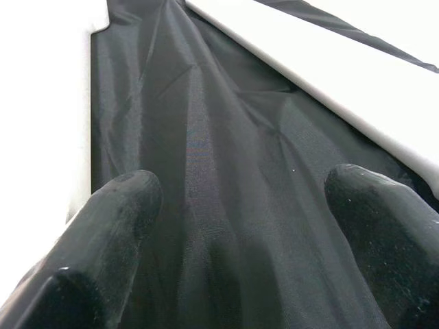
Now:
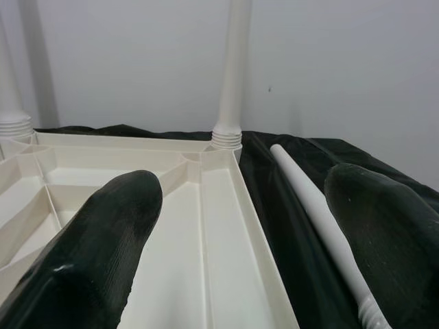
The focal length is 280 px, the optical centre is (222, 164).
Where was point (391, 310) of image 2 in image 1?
on the gripper
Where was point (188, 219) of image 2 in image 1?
out of view
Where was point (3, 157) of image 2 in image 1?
out of view
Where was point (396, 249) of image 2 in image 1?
on the gripper
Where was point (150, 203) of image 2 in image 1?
on the gripper
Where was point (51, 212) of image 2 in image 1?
out of view
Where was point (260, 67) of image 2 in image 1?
out of view
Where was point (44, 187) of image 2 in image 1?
out of view
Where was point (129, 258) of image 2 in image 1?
on the gripper
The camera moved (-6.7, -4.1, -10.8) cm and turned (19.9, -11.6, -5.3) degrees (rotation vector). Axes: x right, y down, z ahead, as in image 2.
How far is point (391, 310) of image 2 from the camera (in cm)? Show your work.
Same point in image 1: it moves with the camera, so can't triangulate
Depth by eye ≈ 7.0 cm
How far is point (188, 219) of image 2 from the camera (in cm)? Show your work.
Same point in image 1: out of view, so can't triangulate
Depth by eye ≈ 29.1 cm
